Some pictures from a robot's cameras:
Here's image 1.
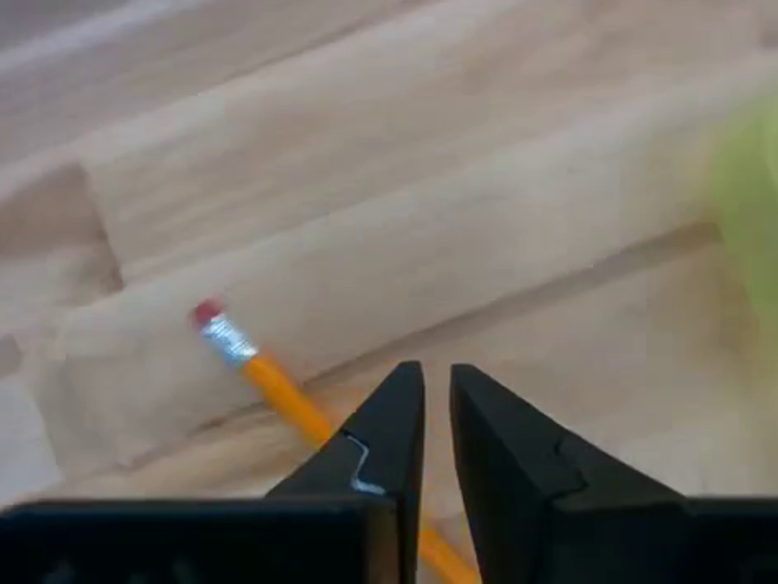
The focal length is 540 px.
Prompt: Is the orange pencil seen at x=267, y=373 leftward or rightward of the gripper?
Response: left

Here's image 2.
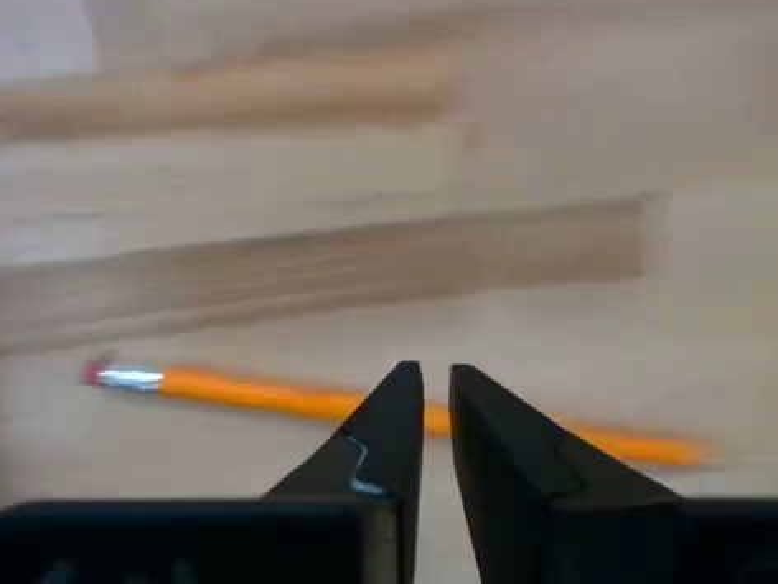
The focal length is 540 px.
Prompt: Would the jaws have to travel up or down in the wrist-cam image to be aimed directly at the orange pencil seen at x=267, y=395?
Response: down

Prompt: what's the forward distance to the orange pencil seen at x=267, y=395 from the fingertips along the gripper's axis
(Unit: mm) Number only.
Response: 37

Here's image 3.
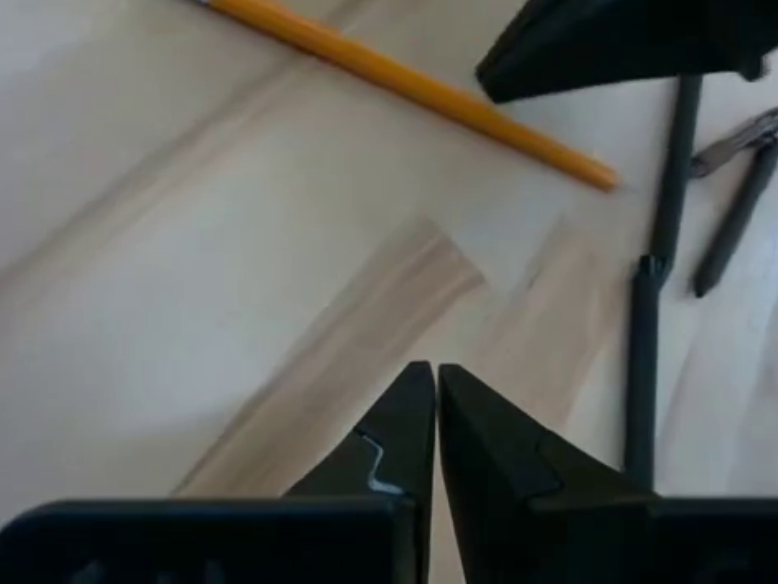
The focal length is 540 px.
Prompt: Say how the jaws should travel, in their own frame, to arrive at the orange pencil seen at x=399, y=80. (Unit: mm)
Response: 6 left, 61 up and 82 forward

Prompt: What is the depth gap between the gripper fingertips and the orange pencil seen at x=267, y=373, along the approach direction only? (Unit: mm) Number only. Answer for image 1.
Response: 31

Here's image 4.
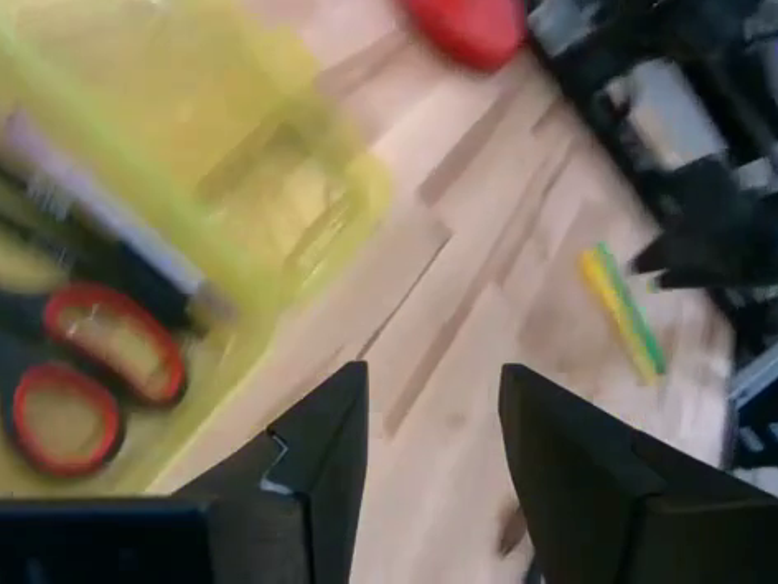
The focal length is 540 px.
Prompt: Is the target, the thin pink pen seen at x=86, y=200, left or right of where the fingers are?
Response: left

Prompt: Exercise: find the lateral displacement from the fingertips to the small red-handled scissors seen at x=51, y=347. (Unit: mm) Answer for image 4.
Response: 141 left

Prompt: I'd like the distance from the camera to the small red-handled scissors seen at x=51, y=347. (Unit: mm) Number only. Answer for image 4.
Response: 207

